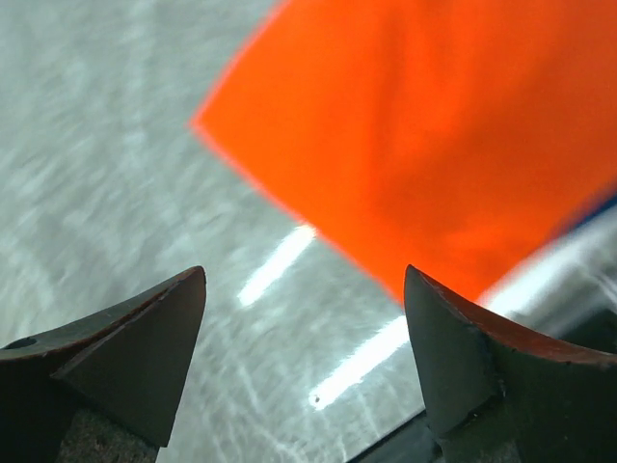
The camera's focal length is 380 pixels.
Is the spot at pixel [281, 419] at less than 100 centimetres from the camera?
Yes

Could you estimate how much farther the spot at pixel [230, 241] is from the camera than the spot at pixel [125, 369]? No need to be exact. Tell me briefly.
About 33 centimetres further away.

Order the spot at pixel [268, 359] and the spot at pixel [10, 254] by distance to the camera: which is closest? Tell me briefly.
That would be the spot at pixel [268, 359].

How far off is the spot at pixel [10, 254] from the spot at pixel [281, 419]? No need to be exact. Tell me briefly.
Straight line: 45 centimetres.

